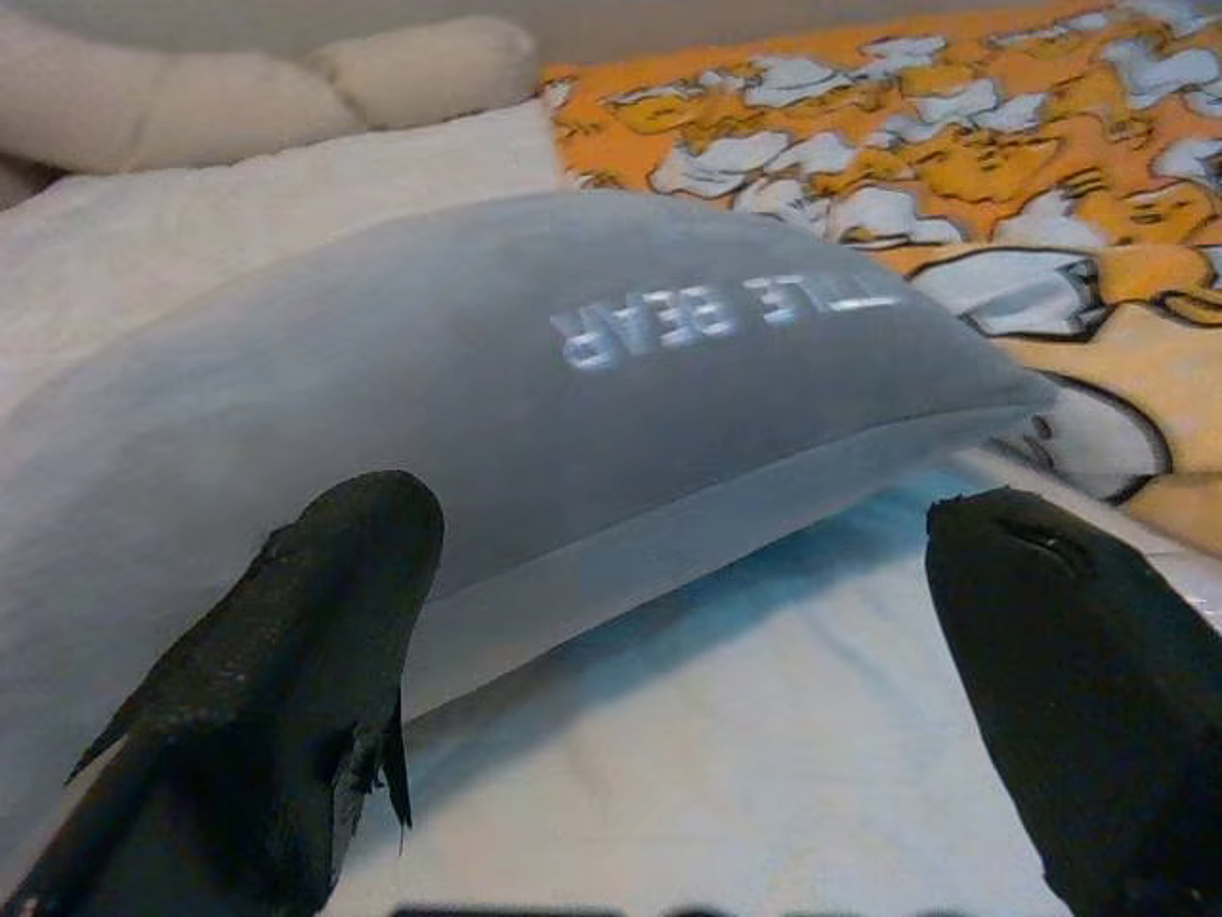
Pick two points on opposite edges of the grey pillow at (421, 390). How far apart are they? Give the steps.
Physical size ≈ 16.5 cm
Endpoints: (354, 238), (537, 654)
Size in the image = sqrt((537 - 354)^2 + (654 - 238)^2) = 454 px
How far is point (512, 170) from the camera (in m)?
0.839
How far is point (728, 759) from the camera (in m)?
0.287
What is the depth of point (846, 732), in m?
0.288
